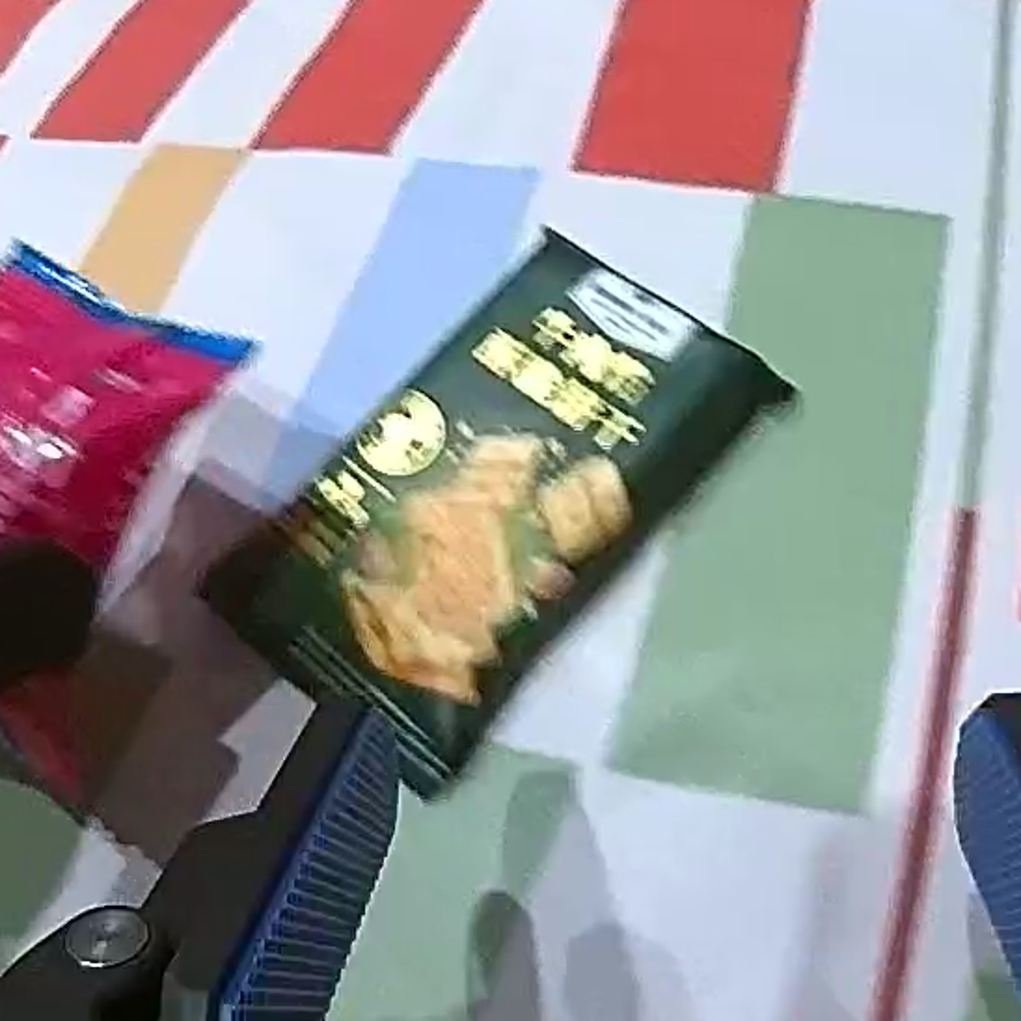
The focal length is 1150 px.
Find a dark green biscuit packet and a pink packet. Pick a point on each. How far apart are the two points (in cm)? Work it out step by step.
Dark green biscuit packet: pixel (485, 503), depth ≈ 17.0 cm
Pink packet: pixel (40, 427), depth ≈ 13.4 cm
Offset across the image ≈ 5.6 cm
Depth offset = 17.0 − 13.4 = 3.6 cm
Total distance = √(offset across the image² + depth offset²) = √(5.6² + 3.6²) = 6.7 cm
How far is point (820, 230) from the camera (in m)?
0.208
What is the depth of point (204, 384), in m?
0.143
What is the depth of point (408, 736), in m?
0.157
